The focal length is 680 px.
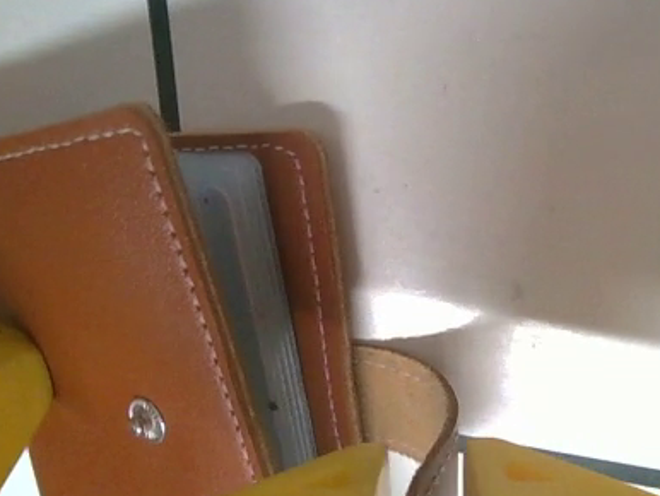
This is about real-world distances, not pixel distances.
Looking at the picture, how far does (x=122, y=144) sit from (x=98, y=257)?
22 millimetres

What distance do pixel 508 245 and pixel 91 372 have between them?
0.253 feet

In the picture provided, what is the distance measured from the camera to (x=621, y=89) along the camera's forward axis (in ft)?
0.31

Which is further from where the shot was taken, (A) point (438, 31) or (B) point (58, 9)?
(B) point (58, 9)

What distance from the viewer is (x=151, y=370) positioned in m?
0.12

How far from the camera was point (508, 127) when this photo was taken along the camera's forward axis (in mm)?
102

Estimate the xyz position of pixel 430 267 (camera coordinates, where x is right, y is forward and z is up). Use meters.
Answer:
(0.017, 0.115, -0.003)

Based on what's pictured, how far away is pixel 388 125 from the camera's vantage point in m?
0.11

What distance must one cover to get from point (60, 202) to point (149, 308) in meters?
0.02

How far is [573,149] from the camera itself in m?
0.10

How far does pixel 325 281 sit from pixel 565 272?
40 millimetres

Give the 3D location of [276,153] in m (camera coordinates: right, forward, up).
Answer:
(-0.009, 0.115, 0.016)

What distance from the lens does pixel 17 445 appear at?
0.13 m

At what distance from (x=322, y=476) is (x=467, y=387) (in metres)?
0.05

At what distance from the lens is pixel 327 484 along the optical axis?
7.8 cm

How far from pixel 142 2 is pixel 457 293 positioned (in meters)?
0.07

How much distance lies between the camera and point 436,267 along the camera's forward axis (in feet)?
0.38

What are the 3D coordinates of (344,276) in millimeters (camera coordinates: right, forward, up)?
(3, 123, -5)

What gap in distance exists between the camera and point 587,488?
0.07 metres

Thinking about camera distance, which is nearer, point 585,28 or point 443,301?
point 585,28
